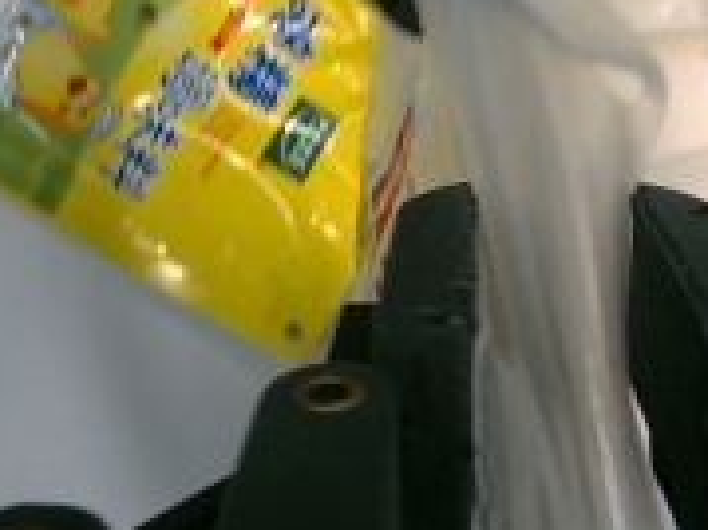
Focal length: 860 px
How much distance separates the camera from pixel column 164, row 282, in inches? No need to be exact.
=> 13 in
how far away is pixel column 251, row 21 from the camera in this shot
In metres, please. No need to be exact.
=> 0.34 m
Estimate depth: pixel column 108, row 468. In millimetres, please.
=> 319 mm
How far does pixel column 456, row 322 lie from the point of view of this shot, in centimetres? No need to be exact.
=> 7 cm
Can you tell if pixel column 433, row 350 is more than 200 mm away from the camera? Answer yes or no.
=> no
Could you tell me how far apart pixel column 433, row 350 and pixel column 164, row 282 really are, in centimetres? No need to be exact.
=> 26 cm
